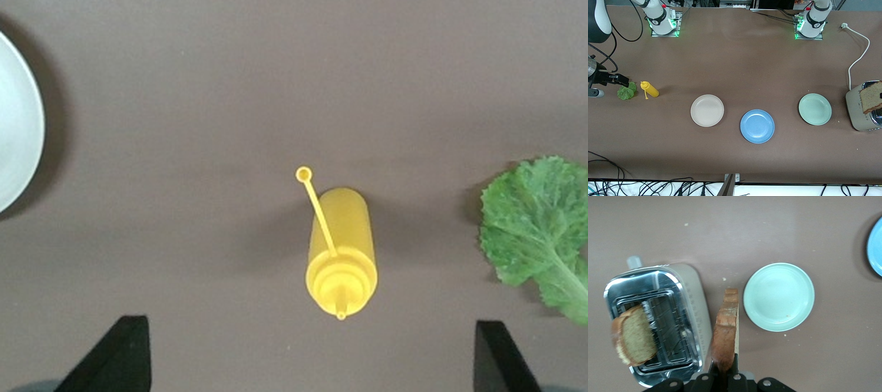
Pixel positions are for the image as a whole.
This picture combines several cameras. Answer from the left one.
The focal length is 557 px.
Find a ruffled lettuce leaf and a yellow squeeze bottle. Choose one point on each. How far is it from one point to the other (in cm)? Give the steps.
Ruffled lettuce leaf: pixel (545, 232), depth ≈ 49.0 cm
Yellow squeeze bottle: pixel (340, 254), depth ≈ 36.9 cm
Offset in the image plane ≈ 17.9 cm
Depth offset = 49.0 − 36.9 = 12.1 cm
Distance = √(offset in the image plane² + depth offset²) = √(17.9² + 12.1²) = 21.6 cm
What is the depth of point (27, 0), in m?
0.46
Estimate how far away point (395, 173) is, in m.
0.50
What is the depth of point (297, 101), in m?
0.48
